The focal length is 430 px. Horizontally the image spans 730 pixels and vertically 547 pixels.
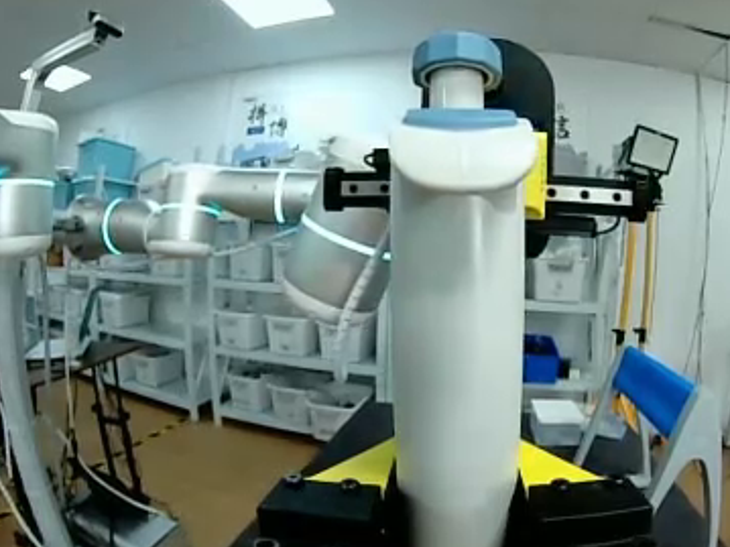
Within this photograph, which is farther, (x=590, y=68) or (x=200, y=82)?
(x=200, y=82)

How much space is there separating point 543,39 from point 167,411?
3.619m

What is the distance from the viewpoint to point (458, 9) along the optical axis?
7.124 feet

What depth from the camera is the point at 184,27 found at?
245.7cm

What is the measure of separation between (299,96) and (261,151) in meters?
0.494

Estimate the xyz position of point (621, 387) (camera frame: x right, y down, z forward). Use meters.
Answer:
(0.386, 0.177, 0.556)

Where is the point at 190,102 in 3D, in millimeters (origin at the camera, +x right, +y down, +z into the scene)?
(-1591, -1459, 3335)

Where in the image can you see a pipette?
(454, 362)

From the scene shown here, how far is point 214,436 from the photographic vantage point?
8.140 ft

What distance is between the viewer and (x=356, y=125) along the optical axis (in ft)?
9.444

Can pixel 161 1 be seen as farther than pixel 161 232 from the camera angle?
Yes

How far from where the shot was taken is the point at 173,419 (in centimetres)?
266.7

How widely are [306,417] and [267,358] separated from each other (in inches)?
16.38

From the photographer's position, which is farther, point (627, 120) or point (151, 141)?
point (151, 141)

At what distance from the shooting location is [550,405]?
878 millimetres

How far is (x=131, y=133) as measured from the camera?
3564mm

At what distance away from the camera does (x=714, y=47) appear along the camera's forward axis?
1.756m

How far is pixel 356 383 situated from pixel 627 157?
1.973 meters
